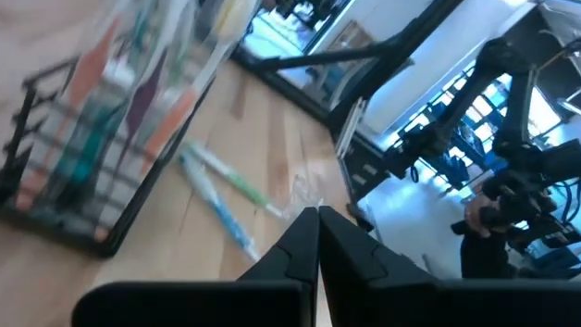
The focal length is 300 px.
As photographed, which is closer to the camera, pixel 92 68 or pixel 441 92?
pixel 92 68

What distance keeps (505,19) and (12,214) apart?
16.071 ft

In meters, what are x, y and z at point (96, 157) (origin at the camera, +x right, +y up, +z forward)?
(-0.117, 0.003, 0.180)

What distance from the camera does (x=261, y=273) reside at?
60 mm

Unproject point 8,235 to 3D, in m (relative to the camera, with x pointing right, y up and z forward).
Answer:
(-0.173, -0.044, 0.183)

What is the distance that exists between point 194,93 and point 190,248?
0.147 m

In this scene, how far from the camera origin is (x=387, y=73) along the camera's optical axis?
660mm

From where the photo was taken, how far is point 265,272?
0.061m

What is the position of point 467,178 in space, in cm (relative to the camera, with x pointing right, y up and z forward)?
(290.4, -24.3, 485.8)

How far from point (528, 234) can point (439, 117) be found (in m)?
0.349

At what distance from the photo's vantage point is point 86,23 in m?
0.387

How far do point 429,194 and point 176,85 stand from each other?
4692 millimetres

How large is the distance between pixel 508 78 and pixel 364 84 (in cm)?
36.9

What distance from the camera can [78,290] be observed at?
0.186 m

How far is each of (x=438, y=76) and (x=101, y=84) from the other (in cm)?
455.8

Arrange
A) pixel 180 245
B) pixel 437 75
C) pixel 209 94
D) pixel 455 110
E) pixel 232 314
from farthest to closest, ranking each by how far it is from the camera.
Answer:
1. pixel 437 75
2. pixel 455 110
3. pixel 209 94
4. pixel 180 245
5. pixel 232 314

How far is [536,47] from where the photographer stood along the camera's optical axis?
4.316m

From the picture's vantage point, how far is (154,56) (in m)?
0.163

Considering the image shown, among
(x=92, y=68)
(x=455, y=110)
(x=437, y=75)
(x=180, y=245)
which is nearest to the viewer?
(x=92, y=68)

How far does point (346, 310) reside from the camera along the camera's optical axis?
0.071m

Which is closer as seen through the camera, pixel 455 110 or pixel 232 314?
pixel 232 314

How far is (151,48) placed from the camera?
162 millimetres

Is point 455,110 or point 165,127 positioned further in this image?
point 455,110
